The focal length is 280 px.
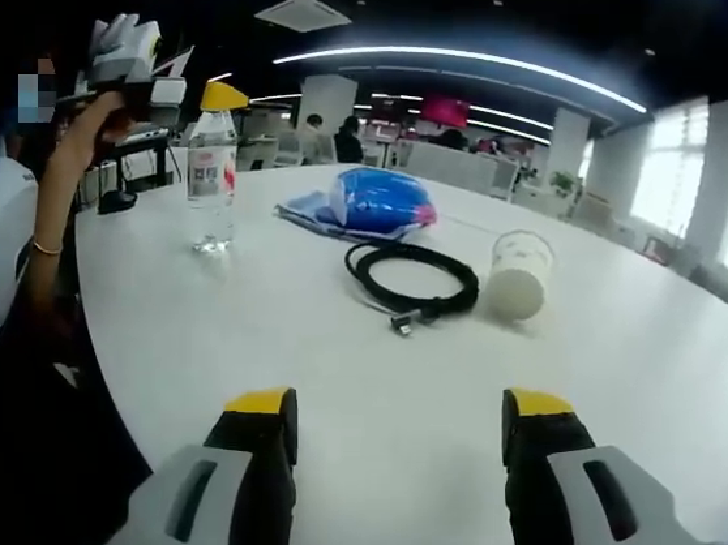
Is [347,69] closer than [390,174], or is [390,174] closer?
[390,174]

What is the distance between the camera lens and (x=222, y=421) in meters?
0.076

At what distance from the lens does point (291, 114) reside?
4276 millimetres

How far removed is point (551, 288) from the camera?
12.88 inches

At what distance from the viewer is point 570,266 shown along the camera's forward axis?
0.436 metres

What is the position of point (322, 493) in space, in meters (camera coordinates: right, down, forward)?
(-0.022, 0.101, 0.096)

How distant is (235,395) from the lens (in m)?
0.137

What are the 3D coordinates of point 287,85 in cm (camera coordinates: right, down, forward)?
(-147.8, -336.2, 402.1)

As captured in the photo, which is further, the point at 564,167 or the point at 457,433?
the point at 564,167

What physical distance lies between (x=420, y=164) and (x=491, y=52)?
3.147 m

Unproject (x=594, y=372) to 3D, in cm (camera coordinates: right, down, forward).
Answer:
(20.9, 9.5, 17.5)

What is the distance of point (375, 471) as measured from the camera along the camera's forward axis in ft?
0.359

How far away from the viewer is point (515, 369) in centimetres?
18.2

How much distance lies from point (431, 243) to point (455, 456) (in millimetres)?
334

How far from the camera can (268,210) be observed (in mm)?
452

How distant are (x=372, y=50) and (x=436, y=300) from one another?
4.545 metres

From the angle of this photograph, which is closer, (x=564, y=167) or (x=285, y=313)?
(x=285, y=313)

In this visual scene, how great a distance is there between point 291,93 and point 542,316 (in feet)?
17.355

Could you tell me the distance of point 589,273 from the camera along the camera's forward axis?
0.423 m

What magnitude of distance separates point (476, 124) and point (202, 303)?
5072 mm

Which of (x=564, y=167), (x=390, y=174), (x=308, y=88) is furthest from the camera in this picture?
(x=308, y=88)

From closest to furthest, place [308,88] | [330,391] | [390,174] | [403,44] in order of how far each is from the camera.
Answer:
[330,391], [390,174], [403,44], [308,88]

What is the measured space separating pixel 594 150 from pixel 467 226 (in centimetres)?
504.0
